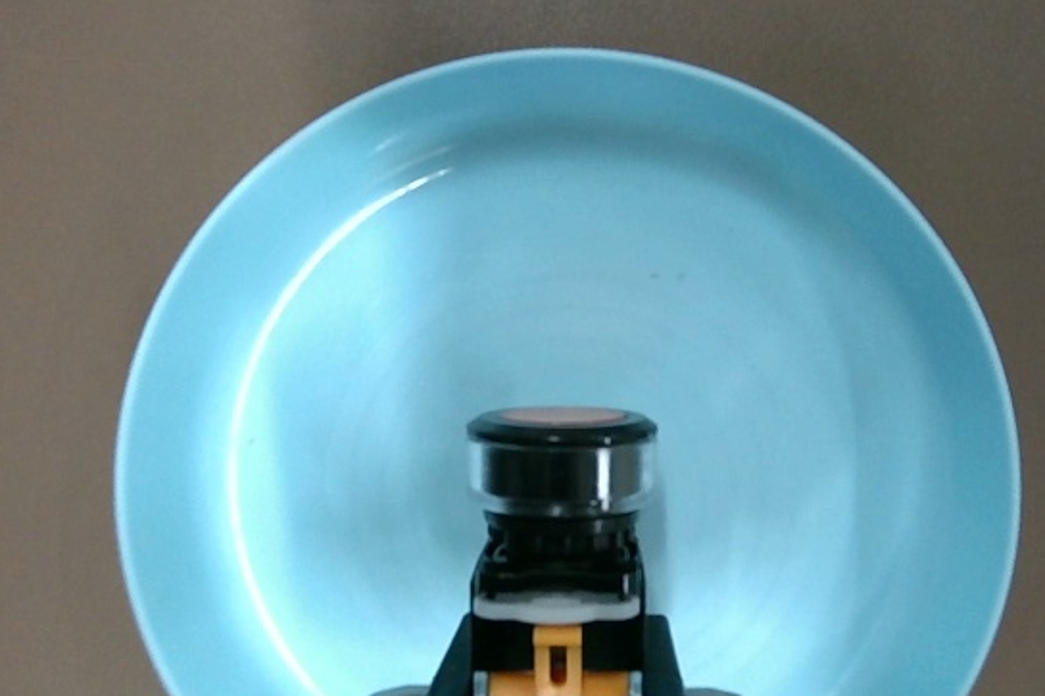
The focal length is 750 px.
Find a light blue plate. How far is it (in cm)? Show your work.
Location: (542, 227)
Edge pixels: (129, 385), (1011, 411)
Size in the image = sqrt((1011 - 129)^2 + (411 - 385)^2) = 882 px
Actual size ≈ 17.9 cm
Distance = focal length * actual size / size in the image = 750 * 17.9 / 882 = 15.2 cm
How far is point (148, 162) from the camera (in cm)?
16.0
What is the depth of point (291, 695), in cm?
16.8
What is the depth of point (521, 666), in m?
0.129
